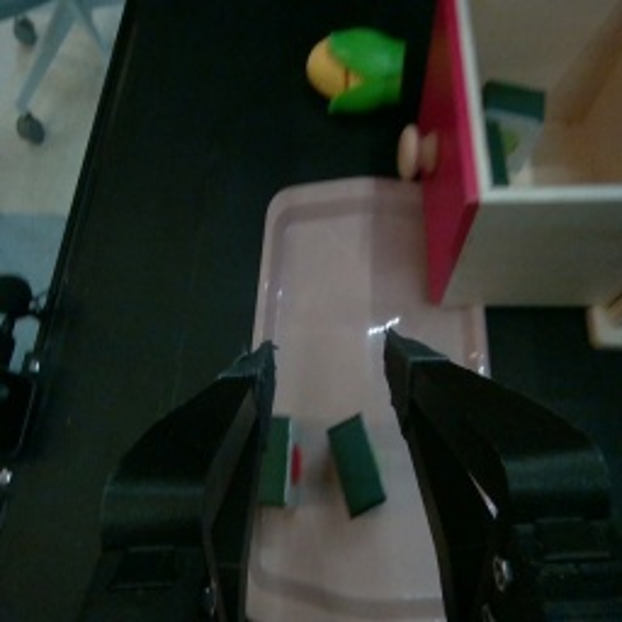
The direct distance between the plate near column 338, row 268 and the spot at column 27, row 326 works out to 9.4 inches.
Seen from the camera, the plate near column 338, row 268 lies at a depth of 10.8 inches.
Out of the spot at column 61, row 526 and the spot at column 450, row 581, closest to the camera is the spot at column 450, row 581.
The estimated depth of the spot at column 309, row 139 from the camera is 12.6 inches.
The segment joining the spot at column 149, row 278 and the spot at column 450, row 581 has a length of 10.3 inches.
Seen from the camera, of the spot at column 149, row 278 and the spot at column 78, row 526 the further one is the spot at column 149, row 278.
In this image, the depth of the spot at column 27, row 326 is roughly 11.3 inches.
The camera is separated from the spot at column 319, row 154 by 12.4 inches.
